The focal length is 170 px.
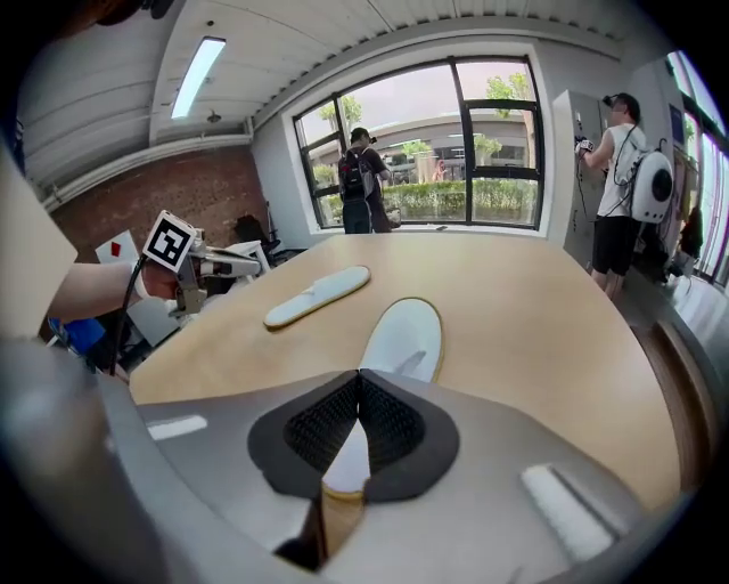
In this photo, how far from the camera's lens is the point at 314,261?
1.968 ft

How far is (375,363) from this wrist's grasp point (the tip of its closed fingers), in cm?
10.4

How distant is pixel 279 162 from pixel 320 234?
1.496 meters

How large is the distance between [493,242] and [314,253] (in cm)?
67.2

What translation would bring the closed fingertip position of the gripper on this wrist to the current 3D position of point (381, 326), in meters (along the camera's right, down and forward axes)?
(0.034, 0.006, 0.142)

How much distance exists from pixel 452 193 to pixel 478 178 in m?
0.368

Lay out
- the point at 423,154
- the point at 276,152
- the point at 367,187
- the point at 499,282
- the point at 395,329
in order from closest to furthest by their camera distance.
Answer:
the point at 395,329 → the point at 499,282 → the point at 367,187 → the point at 423,154 → the point at 276,152

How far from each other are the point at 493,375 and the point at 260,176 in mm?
4087

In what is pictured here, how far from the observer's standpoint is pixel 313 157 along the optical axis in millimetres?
2400

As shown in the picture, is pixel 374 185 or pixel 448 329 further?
pixel 374 185

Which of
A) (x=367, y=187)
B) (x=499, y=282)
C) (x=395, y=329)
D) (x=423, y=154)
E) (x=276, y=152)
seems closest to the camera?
(x=395, y=329)

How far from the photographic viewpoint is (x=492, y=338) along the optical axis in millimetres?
202

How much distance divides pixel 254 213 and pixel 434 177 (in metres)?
3.200

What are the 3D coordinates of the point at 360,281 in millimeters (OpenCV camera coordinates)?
(-5, -13, 394)

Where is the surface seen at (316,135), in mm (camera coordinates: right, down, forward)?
(-749, -2436, 2156)

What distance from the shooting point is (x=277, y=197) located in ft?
9.301

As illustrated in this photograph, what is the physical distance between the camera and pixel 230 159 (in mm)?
2206

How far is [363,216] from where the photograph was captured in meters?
1.458

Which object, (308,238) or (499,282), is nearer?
(499,282)

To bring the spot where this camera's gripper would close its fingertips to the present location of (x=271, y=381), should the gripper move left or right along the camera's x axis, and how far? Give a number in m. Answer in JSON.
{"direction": "left", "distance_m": 0.123}

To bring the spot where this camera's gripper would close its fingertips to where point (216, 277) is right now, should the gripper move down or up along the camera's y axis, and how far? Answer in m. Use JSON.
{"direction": "up", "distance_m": 0.070}

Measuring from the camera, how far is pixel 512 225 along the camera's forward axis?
1642 millimetres

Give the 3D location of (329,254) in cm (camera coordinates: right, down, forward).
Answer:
(-12.6, -12.2, 63.9)

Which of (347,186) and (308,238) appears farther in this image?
(308,238)

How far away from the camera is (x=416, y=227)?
6.950ft

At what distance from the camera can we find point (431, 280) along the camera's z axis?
361mm

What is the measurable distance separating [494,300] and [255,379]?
0.419 meters
